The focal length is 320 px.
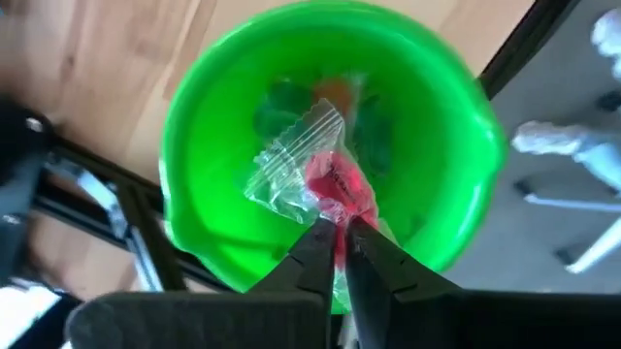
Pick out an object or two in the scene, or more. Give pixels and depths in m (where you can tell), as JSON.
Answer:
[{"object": "green bucket", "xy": [204, 127], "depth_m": 0.177}, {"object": "clear-and-red wrapped candy", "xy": [315, 174]}]

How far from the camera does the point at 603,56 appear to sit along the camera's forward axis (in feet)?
3.292

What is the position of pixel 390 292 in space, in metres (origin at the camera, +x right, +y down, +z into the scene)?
(0.015, 0.022, 0.061)

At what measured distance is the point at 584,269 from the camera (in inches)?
50.67

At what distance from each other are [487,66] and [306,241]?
0.262 m

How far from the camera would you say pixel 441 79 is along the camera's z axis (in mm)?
146

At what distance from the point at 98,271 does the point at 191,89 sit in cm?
30.9

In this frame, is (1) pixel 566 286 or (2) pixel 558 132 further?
(1) pixel 566 286

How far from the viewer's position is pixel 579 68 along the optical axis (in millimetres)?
1018

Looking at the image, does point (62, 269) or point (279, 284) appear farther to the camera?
point (62, 269)

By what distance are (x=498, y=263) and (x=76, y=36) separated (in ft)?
5.093

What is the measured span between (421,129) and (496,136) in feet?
0.200

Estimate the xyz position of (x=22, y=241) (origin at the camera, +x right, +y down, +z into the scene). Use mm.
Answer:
(-298, 67, 320)

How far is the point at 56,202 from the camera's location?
302mm

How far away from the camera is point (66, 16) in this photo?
0.254 metres

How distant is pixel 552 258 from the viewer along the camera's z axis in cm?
132.7

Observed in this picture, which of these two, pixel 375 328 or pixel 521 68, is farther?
pixel 521 68

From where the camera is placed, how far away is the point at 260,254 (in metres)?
0.204
